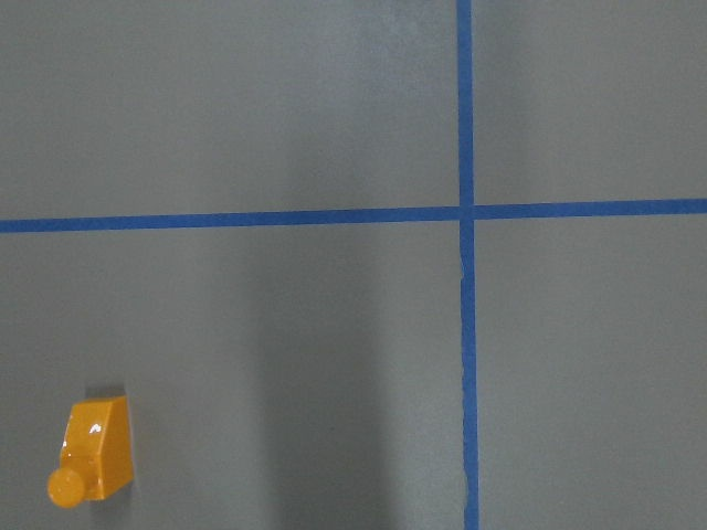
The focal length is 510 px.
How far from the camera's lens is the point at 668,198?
34.2 cm

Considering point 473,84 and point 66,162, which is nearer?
point 473,84

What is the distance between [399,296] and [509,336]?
0.08m

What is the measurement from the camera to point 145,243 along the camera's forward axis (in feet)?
1.26

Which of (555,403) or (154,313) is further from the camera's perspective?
(154,313)

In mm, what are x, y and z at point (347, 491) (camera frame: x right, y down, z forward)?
(-5, 164, 367)

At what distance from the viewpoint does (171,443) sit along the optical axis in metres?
0.38

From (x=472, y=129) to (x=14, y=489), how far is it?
0.44 m

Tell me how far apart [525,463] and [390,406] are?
100 mm

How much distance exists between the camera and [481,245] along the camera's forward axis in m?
0.36

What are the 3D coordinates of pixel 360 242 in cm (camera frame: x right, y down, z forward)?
(0.4, -1.5, 36.6)

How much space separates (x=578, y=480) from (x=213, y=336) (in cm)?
27.6

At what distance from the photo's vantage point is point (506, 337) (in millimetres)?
354

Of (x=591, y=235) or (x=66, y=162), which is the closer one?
(x=591, y=235)

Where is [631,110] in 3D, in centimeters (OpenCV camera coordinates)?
(18.7, -10.3, 34.5)

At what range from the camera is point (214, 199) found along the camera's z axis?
14.89 inches

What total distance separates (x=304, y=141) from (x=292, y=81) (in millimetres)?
45

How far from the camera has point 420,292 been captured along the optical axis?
36.1 centimetres

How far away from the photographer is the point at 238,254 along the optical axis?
1.234ft

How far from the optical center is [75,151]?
1.282ft

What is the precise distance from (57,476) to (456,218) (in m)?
0.32
